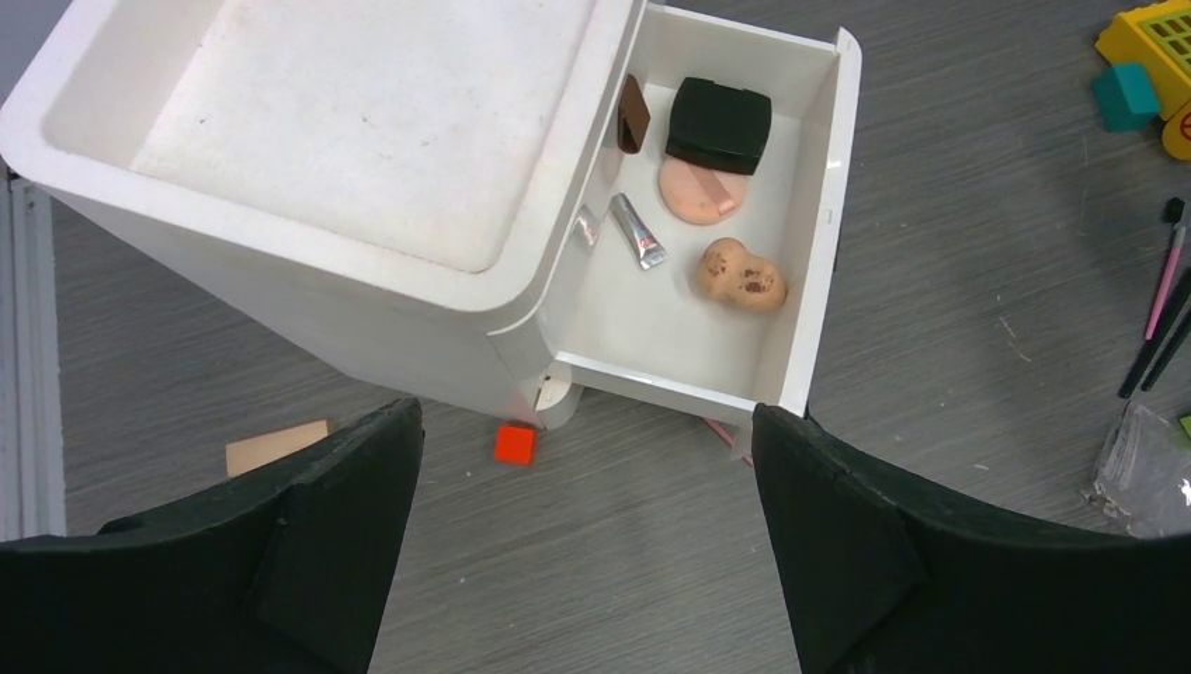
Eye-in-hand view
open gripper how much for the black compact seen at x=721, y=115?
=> approximately 65 mm
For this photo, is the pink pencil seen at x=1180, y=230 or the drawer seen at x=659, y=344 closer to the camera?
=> the drawer
